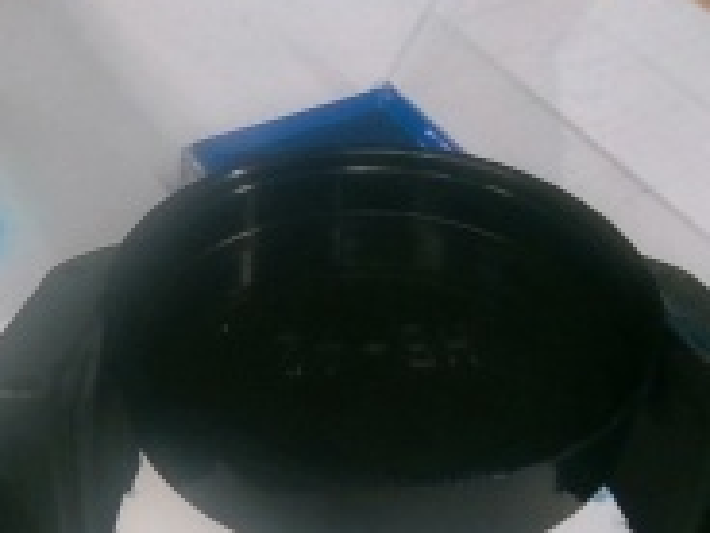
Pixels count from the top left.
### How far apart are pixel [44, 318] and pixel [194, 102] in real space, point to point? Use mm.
240 millimetres.

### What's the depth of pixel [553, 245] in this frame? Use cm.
11.9 centimetres.

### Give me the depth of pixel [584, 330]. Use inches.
4.1 inches.

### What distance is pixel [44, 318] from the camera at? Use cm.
8.1 centimetres.

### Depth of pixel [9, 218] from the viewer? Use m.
0.252 metres.

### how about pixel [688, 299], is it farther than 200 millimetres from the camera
No.

